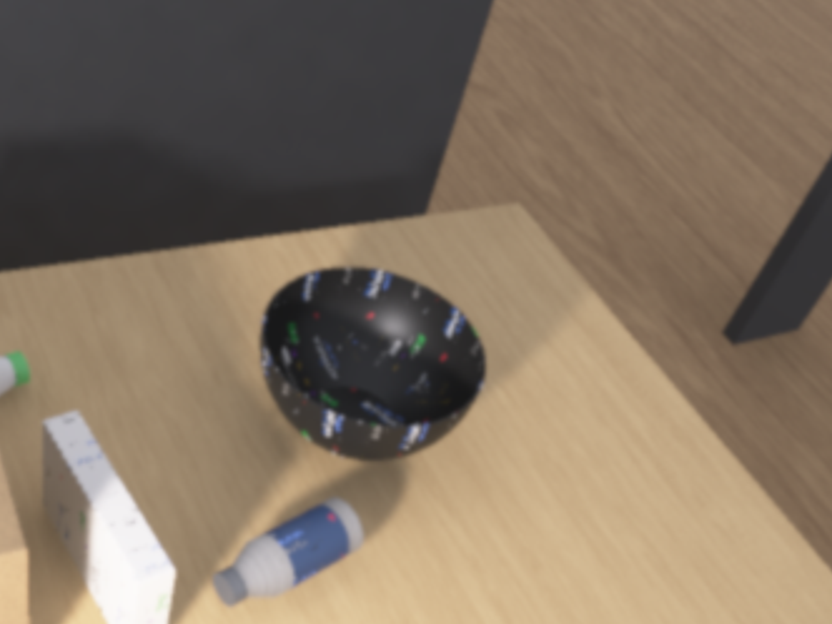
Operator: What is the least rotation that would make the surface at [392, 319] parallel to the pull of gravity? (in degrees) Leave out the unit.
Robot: 23
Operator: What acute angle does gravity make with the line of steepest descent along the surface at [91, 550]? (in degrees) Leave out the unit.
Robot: 0
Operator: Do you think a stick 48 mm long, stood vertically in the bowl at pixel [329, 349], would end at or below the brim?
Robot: Yep.
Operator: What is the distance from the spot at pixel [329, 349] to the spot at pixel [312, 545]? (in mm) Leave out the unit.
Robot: 255
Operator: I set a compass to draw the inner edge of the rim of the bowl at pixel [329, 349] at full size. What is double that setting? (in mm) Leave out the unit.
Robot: 205
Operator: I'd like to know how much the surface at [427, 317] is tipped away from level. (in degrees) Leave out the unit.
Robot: 78
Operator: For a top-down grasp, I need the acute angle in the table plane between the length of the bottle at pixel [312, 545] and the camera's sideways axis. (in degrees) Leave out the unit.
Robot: 42
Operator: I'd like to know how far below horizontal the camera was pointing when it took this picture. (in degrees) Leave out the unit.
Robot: 39
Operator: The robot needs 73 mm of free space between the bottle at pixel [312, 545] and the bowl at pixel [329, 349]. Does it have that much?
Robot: Nope.
